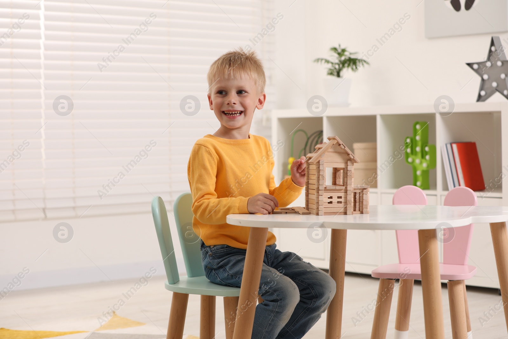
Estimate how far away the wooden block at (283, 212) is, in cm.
348.6
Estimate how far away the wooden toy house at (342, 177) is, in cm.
347.0
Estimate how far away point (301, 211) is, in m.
3.47
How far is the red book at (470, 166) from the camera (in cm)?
470.0
